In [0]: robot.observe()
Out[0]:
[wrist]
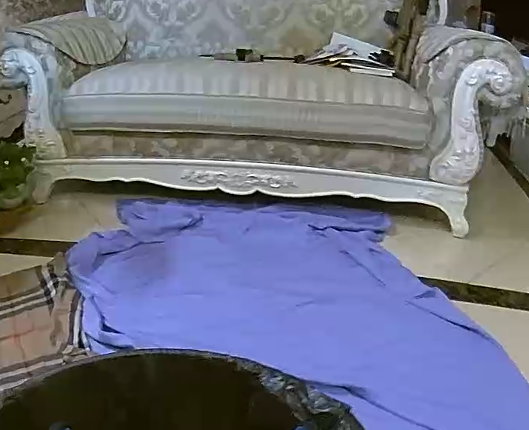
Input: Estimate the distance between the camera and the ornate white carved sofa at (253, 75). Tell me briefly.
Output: 1.53m or so.
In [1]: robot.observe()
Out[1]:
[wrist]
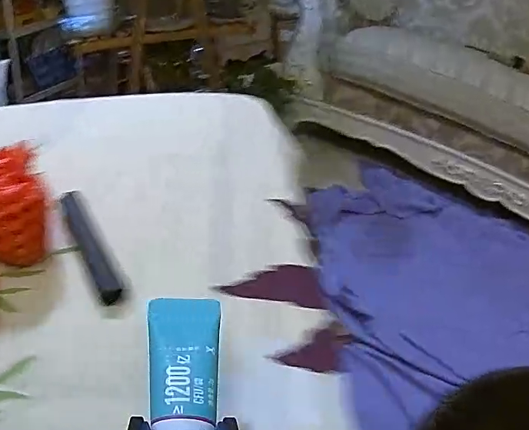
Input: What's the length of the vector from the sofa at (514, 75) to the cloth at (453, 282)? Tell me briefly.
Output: Just about 0.76m.
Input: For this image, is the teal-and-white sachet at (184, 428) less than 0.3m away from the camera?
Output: Yes.
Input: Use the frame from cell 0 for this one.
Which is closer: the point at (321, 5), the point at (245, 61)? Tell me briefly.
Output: the point at (245, 61)
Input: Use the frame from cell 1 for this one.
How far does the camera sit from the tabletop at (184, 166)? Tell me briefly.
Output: About 0.30m from the camera.
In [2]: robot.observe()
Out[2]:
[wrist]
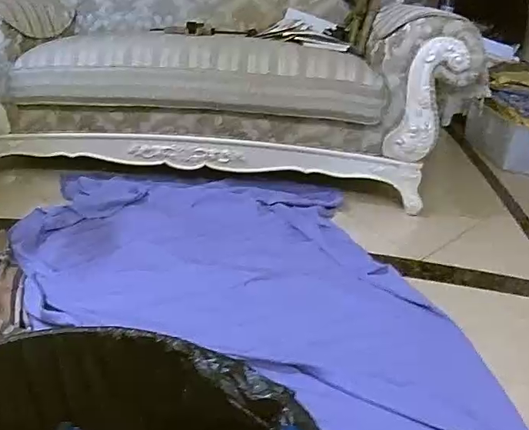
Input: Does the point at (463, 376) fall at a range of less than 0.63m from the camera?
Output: No.
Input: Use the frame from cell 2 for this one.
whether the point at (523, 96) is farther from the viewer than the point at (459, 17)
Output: Yes.
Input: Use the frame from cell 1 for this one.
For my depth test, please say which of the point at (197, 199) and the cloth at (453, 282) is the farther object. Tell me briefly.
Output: The cloth at (453, 282), I'd say.
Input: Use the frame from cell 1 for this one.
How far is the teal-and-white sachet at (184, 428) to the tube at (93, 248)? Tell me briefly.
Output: Approximately 0.13m.
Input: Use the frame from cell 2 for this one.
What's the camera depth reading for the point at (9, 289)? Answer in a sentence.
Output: I'd say 1.07m.
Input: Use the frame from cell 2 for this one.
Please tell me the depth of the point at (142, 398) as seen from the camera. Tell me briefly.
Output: Close to 0.26m.
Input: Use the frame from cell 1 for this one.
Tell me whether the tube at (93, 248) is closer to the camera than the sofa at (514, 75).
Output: Yes.
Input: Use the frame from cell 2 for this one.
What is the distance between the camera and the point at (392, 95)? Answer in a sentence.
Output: I'd estimate 1.48m.
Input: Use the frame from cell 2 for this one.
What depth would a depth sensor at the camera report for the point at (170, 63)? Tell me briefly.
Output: Close to 1.42m.
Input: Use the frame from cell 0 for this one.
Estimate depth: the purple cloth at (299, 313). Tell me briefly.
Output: Close to 1.18m.
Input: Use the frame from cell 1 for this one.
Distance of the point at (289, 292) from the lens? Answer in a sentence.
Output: The depth is 0.21m.
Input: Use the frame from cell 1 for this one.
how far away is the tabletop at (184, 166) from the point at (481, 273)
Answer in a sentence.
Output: The distance is about 1.18m.
